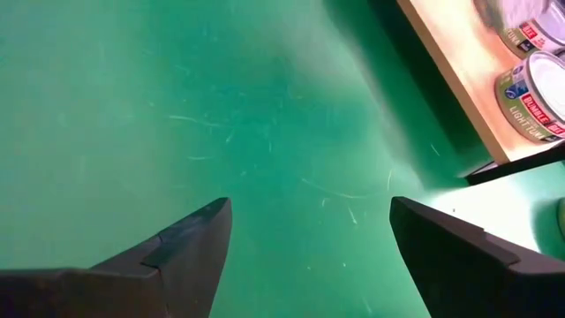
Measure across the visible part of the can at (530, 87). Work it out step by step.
Actual size ≈ 7.7 cm
Edge pixels: (530, 56), (530, 140)
Apparent size = 140 - 56 = 84 px
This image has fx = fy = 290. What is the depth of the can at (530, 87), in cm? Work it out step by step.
Depth = focal length × actual size / apparent size = 290 × 7.7 / 84 = 26.6 cm
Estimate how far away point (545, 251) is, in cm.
29.0
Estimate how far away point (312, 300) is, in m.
0.189
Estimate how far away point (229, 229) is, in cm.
10.4
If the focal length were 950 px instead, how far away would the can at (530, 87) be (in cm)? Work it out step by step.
Depth = focal length × actual size / apparent size = 950 × 7.7 / 84 = 87.1 cm
